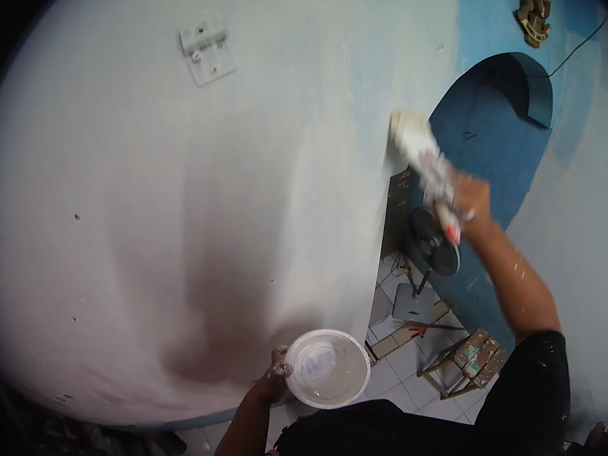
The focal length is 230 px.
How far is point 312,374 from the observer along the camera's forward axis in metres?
0.446

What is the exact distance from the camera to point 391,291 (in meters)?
1.975

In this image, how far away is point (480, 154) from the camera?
101.8 centimetres

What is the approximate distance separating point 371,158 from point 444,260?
1.051m

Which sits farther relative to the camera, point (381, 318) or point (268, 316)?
point (381, 318)

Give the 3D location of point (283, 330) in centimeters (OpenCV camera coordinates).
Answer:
(-5.4, 25.4, 54.0)

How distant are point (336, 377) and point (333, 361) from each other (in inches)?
1.59

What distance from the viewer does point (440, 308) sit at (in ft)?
5.698

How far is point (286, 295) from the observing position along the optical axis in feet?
1.426

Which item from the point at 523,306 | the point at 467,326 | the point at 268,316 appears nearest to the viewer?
the point at 523,306

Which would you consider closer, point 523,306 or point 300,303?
point 523,306

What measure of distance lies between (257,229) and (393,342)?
6.030 ft

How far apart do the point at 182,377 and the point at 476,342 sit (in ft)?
4.717

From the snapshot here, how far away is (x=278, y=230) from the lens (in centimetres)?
32.3

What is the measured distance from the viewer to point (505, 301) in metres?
0.228

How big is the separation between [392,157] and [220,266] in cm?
29.4

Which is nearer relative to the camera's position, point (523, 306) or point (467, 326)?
point (523, 306)

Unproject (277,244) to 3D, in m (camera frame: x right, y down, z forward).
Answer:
(-0.039, 0.023, 0.340)

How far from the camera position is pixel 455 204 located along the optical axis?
22.5 cm

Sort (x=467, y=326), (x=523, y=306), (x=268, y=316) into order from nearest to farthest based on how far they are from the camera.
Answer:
(x=523, y=306) → (x=268, y=316) → (x=467, y=326)

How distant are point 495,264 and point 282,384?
15.60 inches

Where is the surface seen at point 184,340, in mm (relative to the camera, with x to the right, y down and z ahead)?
(-253, 227, 397)

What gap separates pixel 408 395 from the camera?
1.276 m
